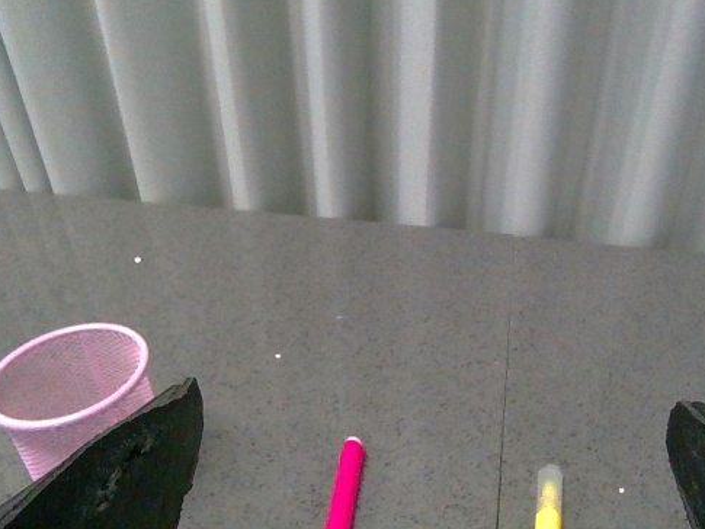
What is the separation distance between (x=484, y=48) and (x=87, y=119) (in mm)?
508

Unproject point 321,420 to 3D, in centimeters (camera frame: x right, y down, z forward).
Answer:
(-2.2, 11.6, 42.7)

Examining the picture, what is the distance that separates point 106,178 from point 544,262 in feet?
1.937

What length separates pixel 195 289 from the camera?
0.596m

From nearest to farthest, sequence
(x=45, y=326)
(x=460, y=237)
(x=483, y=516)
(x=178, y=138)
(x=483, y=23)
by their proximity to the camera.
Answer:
(x=483, y=516)
(x=45, y=326)
(x=483, y=23)
(x=460, y=237)
(x=178, y=138)

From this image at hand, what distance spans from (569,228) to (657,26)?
239 millimetres

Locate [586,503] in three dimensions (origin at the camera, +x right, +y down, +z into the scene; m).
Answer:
(0.148, 0.151, 0.351)

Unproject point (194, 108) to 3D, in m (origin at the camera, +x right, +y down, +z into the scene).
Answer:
(-0.198, -0.196, 0.747)

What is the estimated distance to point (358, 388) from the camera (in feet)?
1.494

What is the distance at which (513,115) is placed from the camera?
0.638 meters

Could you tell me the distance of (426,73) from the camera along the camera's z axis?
62.5 centimetres

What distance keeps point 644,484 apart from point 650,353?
147mm

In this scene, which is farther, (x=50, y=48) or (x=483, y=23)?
(x=50, y=48)

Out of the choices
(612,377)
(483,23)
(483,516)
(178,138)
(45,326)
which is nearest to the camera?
(483,516)

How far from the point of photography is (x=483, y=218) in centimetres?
71.6

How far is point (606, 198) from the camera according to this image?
0.660m

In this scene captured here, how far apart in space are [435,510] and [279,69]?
1.759 ft

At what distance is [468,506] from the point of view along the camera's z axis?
1.160ft

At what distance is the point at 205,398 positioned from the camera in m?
0.455

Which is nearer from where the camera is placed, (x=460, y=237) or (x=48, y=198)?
(x=460, y=237)

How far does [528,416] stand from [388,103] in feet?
1.324

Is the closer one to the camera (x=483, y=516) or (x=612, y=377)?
(x=483, y=516)

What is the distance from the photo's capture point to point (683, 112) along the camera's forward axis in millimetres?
581
